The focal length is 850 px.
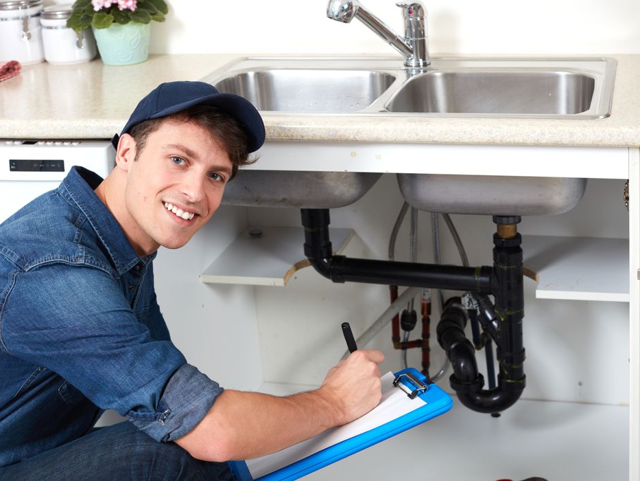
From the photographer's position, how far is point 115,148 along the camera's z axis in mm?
1540

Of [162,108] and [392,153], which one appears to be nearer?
[162,108]

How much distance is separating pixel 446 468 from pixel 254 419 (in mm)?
1066

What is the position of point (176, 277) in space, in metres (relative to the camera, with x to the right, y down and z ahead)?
(-0.32, 0.08, 1.90)

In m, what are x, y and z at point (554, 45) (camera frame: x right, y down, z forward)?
(0.56, -0.47, 2.03)

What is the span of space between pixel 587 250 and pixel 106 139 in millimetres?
1147

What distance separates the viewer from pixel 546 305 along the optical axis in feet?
7.32

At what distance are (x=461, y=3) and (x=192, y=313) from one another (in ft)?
3.22

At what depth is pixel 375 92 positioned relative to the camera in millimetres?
2000

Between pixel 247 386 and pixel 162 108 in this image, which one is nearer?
pixel 162 108

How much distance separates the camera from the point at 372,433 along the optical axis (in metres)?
1.24

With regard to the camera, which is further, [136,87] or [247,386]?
[247,386]

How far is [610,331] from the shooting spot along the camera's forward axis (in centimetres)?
221

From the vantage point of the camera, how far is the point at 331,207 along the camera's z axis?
69.6 inches

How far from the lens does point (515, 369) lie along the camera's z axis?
1960 mm

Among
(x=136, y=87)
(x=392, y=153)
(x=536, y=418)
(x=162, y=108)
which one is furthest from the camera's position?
(x=536, y=418)

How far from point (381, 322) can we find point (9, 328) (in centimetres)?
123

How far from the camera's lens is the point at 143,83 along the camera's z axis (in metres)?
1.93

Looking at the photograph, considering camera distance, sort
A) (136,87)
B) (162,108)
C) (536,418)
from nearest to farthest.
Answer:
(162,108) → (136,87) → (536,418)

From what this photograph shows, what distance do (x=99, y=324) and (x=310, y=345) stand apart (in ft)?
4.72

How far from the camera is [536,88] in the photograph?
1919 mm

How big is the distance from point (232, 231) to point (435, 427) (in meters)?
0.75

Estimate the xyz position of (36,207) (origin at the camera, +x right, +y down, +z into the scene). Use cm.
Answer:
(-42, -5, 125)
